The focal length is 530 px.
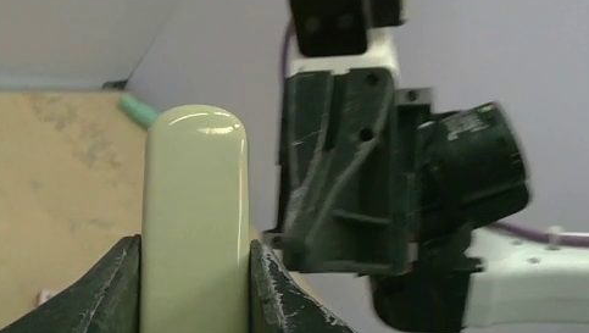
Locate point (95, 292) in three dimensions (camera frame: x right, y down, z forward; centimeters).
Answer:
(-3.9, 2.4, 9.7)

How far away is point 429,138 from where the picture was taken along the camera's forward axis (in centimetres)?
33.8

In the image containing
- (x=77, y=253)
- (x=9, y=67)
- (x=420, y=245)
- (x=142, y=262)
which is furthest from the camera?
(x=9, y=67)

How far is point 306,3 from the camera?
289mm

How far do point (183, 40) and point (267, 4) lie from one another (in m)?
0.18

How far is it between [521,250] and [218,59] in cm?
65.9

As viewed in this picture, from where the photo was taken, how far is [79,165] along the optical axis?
27.45 inches

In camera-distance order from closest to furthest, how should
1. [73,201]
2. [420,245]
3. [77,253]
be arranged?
[420,245] → [77,253] → [73,201]

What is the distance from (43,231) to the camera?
1.858ft

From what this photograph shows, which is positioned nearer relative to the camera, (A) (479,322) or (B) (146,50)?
(A) (479,322)

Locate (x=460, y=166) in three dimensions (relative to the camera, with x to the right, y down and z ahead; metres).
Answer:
(0.098, 0.000, 0.331)

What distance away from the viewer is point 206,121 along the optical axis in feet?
0.44

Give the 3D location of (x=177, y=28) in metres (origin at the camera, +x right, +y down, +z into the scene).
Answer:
(-0.217, -0.254, 0.945)

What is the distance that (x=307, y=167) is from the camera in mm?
234

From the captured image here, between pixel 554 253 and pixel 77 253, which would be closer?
pixel 554 253

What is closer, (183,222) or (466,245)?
(183,222)

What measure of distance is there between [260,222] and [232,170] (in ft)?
2.56

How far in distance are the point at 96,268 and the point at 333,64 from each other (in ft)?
0.70

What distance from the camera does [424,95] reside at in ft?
0.91

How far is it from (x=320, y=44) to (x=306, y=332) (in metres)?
0.24

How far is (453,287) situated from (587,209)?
45.6 centimetres

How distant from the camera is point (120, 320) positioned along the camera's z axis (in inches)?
4.02

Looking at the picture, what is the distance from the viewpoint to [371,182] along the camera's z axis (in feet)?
0.86
